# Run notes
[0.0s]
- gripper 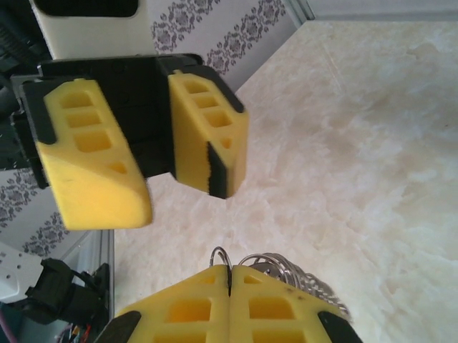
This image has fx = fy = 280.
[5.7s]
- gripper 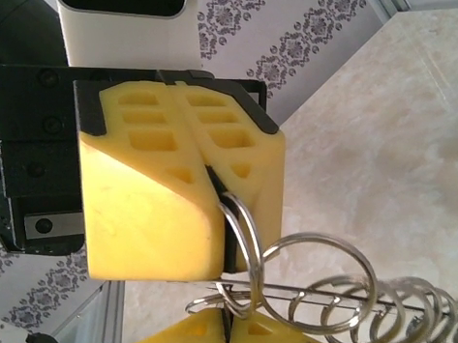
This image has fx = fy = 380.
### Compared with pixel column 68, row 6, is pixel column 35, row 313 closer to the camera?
No

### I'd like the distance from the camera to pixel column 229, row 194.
About 7.3 centimetres

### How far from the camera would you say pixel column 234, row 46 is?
About 69.8 centimetres

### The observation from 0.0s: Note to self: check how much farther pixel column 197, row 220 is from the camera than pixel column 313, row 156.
About 9.0 centimetres

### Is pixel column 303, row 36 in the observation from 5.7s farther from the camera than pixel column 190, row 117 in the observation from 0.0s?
Yes

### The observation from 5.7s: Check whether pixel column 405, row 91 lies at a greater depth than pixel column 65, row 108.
Yes

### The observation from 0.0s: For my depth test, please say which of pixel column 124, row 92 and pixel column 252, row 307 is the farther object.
Pixel column 124, row 92

